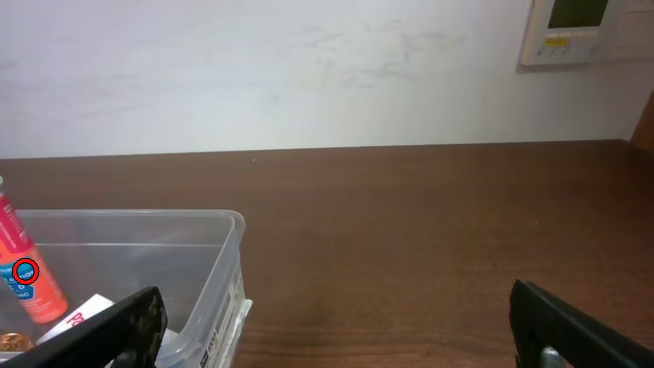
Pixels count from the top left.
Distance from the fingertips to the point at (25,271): 31 cm.
